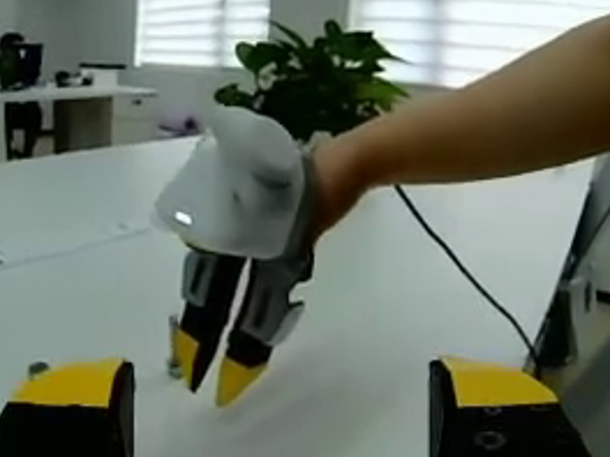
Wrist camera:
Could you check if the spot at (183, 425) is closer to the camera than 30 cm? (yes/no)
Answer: no
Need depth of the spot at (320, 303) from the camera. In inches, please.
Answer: about 23.1 in
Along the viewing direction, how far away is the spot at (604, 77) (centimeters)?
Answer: about 24.7 cm
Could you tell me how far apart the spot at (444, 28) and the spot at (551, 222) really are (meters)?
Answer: about 1.760 m
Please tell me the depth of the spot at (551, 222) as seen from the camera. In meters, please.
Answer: about 0.960 m
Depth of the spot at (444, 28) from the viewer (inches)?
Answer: about 93.1 in
